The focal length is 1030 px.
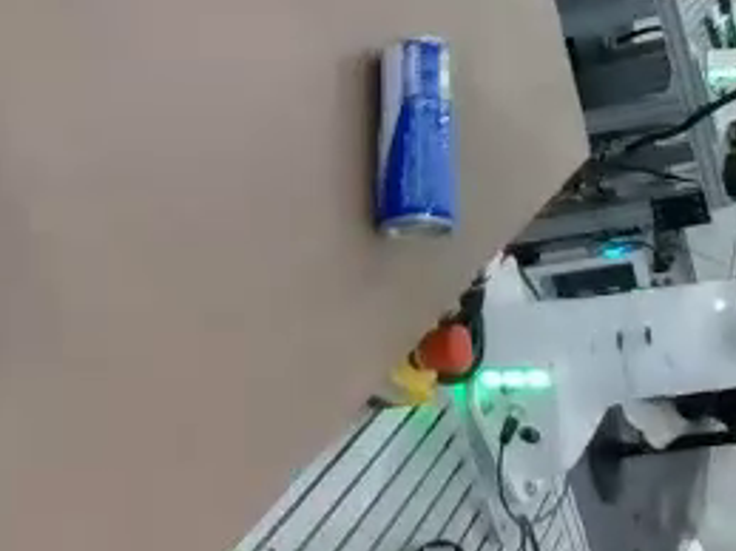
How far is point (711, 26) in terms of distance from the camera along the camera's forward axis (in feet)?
8.576

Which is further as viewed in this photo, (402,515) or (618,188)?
(618,188)

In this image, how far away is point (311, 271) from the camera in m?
0.618

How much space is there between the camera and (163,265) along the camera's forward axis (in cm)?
50.6

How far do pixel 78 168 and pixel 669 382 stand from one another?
0.675 meters

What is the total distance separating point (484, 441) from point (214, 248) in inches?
21.74

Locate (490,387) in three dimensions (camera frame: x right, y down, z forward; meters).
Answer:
(0.120, 0.112, 1.019)

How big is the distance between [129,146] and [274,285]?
129mm

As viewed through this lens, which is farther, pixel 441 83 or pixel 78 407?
pixel 441 83

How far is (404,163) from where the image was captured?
671mm

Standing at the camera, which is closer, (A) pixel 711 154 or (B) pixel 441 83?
(B) pixel 441 83

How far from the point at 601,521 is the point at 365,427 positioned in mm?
2892

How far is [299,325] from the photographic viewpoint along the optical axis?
60.0 centimetres

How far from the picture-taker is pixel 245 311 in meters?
0.558

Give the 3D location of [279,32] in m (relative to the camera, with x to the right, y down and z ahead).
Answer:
(-0.056, -0.147, 0.620)

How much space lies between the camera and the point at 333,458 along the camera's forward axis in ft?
2.712

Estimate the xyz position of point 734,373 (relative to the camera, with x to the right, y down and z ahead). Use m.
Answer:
(0.347, 0.097, 0.938)

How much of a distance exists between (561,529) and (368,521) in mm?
443

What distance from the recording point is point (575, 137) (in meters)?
1.092

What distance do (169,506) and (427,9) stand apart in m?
0.480

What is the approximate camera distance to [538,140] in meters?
0.993

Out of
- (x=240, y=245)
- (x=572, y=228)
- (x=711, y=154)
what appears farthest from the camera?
(x=572, y=228)

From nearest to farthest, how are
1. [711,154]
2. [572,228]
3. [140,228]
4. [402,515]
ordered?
[140,228]
[402,515]
[711,154]
[572,228]
